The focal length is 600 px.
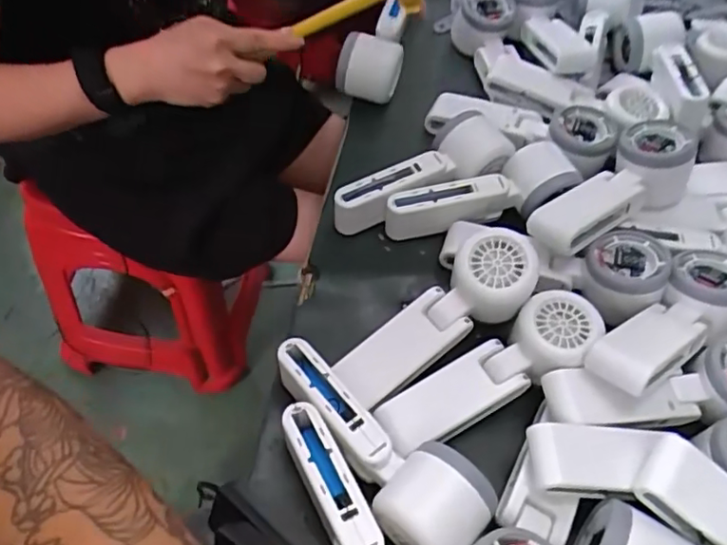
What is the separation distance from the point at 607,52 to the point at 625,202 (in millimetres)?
242

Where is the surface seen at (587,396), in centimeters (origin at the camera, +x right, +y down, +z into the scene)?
(14.7, 8.1, 39.6)

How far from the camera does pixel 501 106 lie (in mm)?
558

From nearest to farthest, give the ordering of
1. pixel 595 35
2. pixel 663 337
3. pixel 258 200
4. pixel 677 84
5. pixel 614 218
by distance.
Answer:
pixel 663 337 → pixel 614 218 → pixel 677 84 → pixel 595 35 → pixel 258 200

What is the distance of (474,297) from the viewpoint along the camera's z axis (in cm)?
41.6

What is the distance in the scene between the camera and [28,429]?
31.4cm

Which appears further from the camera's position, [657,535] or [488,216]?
[488,216]

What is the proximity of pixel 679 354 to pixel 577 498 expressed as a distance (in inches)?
4.85

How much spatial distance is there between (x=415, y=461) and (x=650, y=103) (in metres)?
0.391

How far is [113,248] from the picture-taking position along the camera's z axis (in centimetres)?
81.4

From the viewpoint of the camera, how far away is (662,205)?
49.5 cm

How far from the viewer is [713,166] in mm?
534

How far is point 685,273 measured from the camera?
43.9 centimetres

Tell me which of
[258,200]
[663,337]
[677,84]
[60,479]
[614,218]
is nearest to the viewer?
[60,479]

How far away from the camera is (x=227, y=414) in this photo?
3.934 feet

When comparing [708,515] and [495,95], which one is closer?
[708,515]

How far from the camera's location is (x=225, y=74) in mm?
517

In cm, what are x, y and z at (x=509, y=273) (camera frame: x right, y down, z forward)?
(9.9, 0.1, 40.9)

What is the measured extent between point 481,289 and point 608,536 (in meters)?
0.165

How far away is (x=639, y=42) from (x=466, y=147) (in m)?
0.239

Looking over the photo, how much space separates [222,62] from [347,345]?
0.903ft

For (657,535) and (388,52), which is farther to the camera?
(388,52)

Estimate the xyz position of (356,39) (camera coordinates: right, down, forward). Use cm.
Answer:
(-0.6, -20.7, 53.0)
